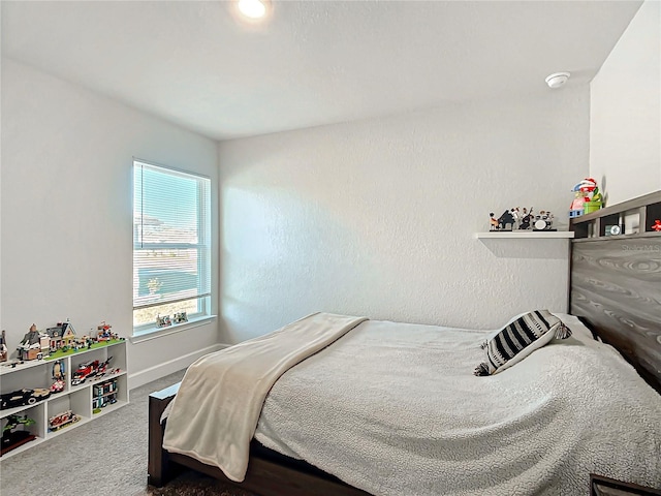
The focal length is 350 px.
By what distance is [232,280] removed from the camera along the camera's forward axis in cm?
412

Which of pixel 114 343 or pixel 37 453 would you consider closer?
pixel 37 453

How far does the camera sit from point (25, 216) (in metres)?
2.45

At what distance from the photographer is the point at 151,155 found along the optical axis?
3344mm

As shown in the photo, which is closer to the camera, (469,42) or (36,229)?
(469,42)

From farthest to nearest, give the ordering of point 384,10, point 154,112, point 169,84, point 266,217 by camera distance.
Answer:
point 266,217 > point 154,112 > point 169,84 > point 384,10

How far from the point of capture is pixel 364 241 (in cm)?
347

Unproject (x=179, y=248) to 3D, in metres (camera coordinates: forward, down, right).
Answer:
(3.72, 0.01, -1.61)

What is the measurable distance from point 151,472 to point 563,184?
343 centimetres

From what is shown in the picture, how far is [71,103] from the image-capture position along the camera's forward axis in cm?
271

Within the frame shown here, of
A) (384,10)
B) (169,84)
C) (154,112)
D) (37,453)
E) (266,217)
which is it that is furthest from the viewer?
(266,217)

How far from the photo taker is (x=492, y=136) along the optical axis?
299cm

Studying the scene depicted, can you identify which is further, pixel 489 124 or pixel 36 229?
pixel 489 124

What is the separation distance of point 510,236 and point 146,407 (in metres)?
3.22

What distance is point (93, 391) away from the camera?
2684 millimetres

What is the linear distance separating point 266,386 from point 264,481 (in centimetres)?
42

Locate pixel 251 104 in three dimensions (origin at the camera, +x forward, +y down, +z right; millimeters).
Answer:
(3070, -1255, -693)

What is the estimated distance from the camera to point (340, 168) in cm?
356

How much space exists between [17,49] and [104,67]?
474 millimetres

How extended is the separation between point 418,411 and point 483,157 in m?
2.36

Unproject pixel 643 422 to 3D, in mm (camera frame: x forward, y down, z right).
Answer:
(1092, 543, 978)

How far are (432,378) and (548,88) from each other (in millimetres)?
2451

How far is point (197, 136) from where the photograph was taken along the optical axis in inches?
153
